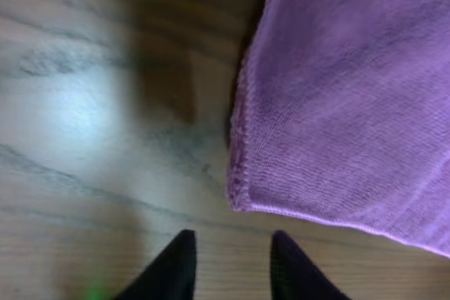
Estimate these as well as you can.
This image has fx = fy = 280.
**left shift needed to align gripper with the cloth at pixel (369,130)? Return a boolean.**
False

**What's the approach-axis offset to the cloth at pixel (369,130) from the fingertips? (Unit: inches) No need to be exact. Tell me briefly.**
About 2 inches, forward only.

**Q: Based on the wrist camera image, which vertical direction must the end effector shift to point directly at the cloth at pixel (369,130)? Tell me briefly.**
Direction: up.

